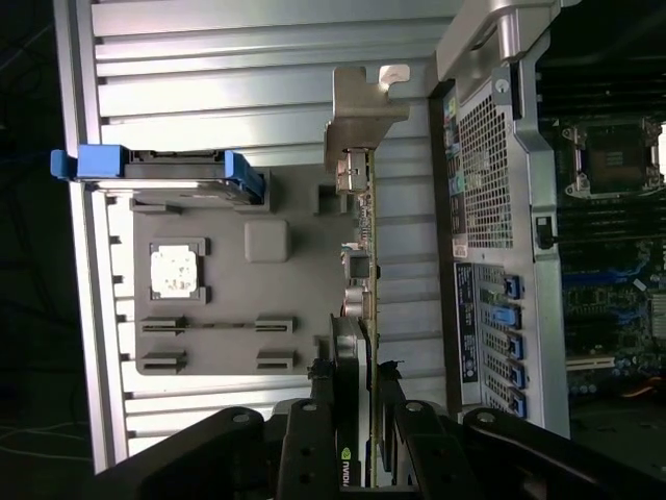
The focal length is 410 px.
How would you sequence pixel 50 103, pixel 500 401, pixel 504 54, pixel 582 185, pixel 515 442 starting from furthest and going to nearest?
pixel 50 103 > pixel 582 185 > pixel 500 401 > pixel 504 54 > pixel 515 442

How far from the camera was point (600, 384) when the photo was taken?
1.312 ft

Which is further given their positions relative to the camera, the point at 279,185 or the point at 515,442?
the point at 279,185

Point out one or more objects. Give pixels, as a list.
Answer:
- gpu [365,276]

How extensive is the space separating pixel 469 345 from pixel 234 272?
0.800ft

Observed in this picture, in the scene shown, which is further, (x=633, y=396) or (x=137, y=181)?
(x=633, y=396)

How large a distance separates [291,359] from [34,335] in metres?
1.178

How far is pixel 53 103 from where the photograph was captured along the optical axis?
116.9 centimetres

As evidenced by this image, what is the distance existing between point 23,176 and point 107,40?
3.360 ft

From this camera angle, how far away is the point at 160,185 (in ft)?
0.868

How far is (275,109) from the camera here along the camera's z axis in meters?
0.409

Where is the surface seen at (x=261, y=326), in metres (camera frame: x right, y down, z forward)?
(-0.067, 0.068, 0.389)

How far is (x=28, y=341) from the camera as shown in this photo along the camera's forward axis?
3.941 ft

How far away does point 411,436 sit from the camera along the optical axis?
0.091 m

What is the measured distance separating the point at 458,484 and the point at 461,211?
0.322 metres

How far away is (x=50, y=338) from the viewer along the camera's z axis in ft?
3.933

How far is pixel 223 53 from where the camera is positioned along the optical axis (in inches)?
16.03

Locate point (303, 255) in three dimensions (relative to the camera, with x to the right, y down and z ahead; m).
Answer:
(-0.028, 0.000, 0.411)
